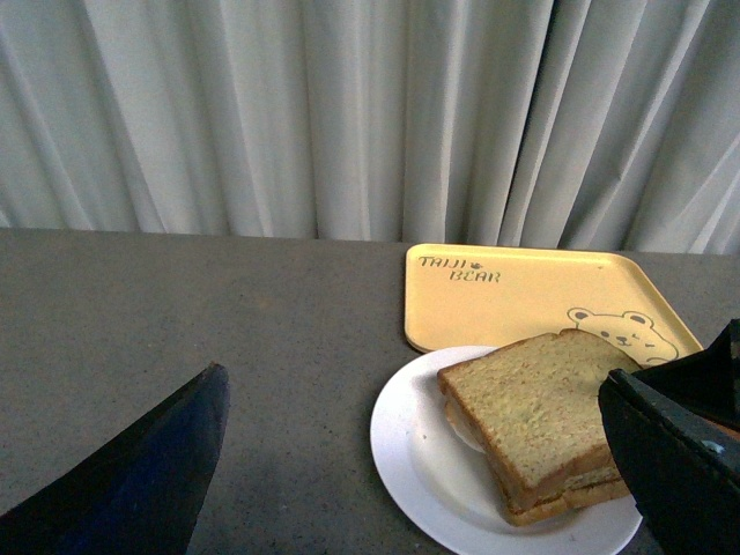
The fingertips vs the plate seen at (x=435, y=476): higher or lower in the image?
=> higher
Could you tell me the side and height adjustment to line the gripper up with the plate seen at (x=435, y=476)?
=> right: 4.1 centimeters, down: 23.1 centimeters
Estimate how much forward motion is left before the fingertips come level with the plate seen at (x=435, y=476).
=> 15.1 centimeters
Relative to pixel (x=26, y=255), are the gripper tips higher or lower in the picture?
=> lower
